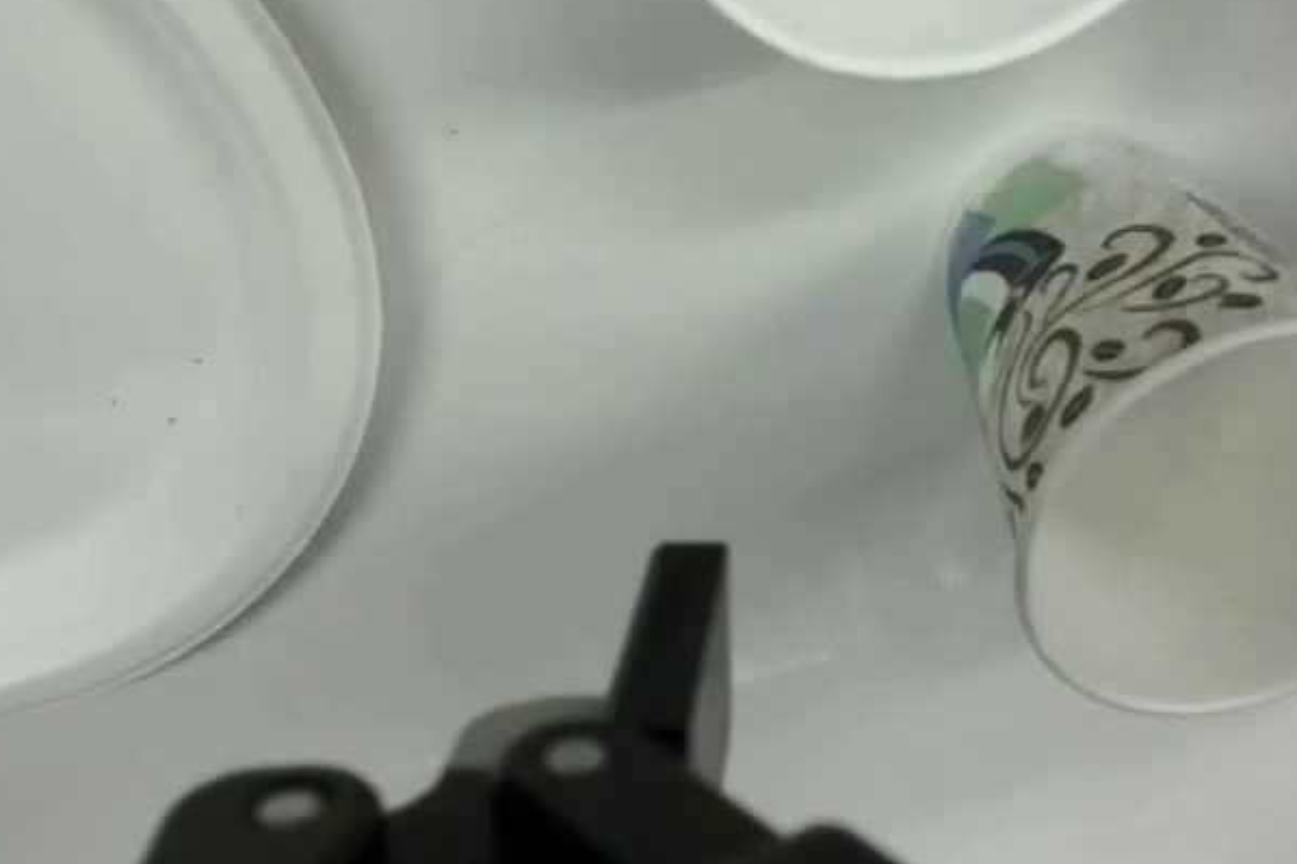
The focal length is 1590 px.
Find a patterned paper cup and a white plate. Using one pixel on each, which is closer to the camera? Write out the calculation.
Patterned paper cup: pixel (1230, 427), depth ≈ 27.1 cm
White plate: pixel (94, 139), depth ≈ 30.9 cm
Compare the depths: 27.1 < 30.9
Answer: patterned paper cup
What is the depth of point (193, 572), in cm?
35.7
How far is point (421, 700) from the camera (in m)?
0.412
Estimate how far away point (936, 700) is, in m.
0.453
